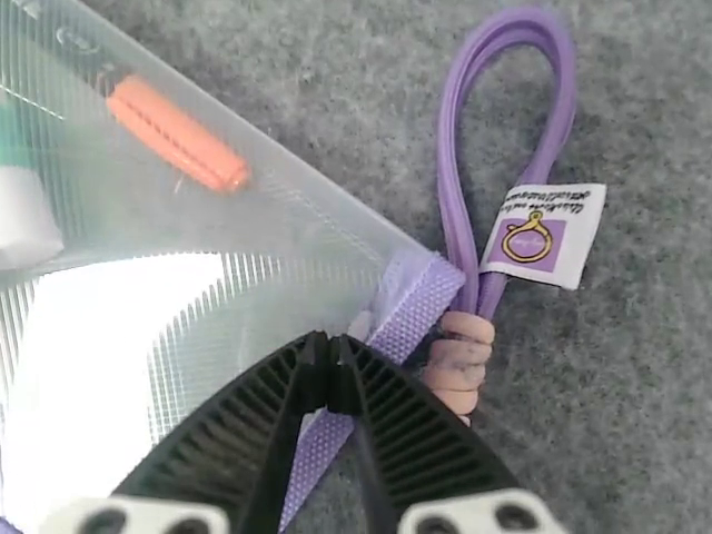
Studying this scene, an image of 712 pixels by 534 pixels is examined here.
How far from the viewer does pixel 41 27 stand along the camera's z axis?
0.532 ft

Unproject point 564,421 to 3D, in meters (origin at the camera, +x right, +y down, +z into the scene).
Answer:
(0.057, 0.044, 0.145)

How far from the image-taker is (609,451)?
0.14 m

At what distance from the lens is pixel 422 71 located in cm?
15.6

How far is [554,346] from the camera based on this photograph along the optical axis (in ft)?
0.48

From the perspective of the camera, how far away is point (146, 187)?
0.532ft

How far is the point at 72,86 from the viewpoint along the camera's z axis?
163 mm

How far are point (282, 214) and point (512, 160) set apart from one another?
74 millimetres

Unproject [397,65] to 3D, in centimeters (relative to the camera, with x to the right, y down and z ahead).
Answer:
(1.0, -6.3, 15.5)

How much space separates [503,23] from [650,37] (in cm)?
5.4

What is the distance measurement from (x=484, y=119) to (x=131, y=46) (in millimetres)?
113

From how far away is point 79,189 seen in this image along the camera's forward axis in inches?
6.38

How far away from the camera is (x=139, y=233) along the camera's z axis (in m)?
0.16

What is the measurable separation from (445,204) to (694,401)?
0.303 feet

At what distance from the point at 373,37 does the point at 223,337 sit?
0.340ft

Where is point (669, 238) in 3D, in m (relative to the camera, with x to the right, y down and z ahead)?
(0.092, -0.009, 0.154)

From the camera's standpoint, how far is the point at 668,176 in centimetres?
15.7

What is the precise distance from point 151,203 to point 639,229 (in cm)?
15.2
